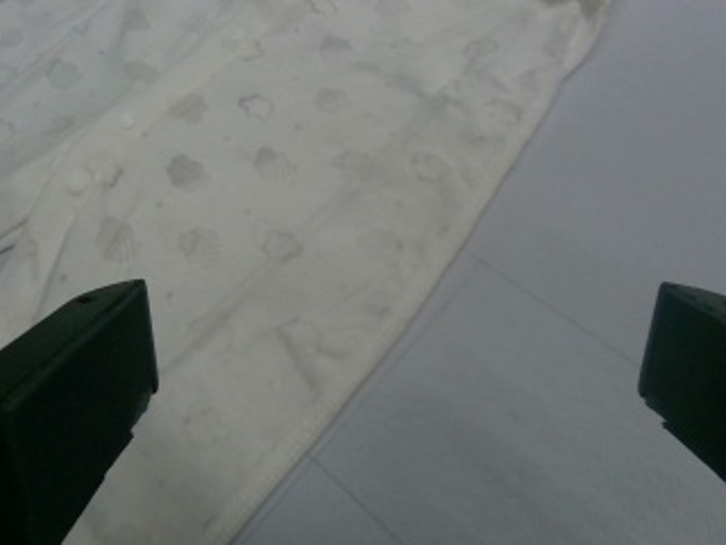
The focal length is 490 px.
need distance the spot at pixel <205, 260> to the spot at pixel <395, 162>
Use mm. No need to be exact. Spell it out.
Eighty-six millimetres
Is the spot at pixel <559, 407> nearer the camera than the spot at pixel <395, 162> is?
Yes
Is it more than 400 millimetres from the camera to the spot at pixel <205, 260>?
No
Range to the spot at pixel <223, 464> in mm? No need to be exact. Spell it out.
One hundred fifty-seven millimetres
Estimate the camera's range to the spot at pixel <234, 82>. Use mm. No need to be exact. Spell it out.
Two hundred twenty-six millimetres
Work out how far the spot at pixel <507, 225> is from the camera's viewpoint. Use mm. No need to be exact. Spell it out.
One hundred ninety millimetres
